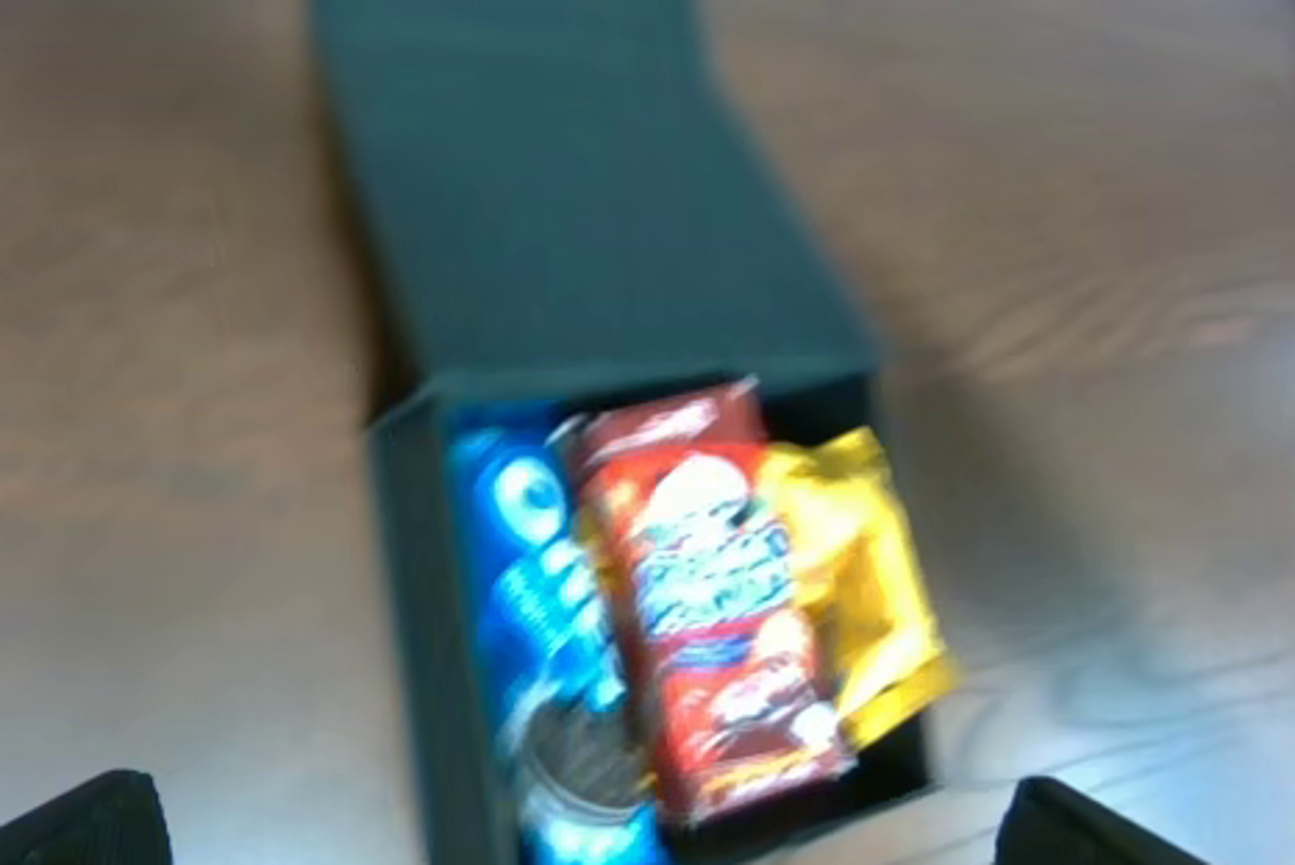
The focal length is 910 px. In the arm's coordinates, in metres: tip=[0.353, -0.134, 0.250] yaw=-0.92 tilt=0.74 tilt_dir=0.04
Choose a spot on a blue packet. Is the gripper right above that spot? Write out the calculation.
Blue packet: pixel (546, 643)
Where the gripper would land: (229, 674)
Offset right in the image: about 0.087 m
Offset up in the image: about 0.013 m
Image right, in the arm's axes = (cos(yaw), sin(yaw)) = (cos(-0.92), sin(-0.92)) = (0.606, -0.796)
Image up, in the arm's axes = (-sin(yaw), cos(yaw)) = (0.796, 0.606)
Move = offset right * image right + offset up * image up = 0.087 * (0.606, -0.796) + 0.013 * (0.796, 0.606) = (0.063, -0.061) m
New position = tip + move = (0.353, -0.134) + (0.063, -0.061) = (0.416, -0.195) m
Distance to move = sqrt(0.063^2 + (-0.061)^2) = 0.088 m
Lined up (within 0.02 m)? 0.088 >= 0.02, so no
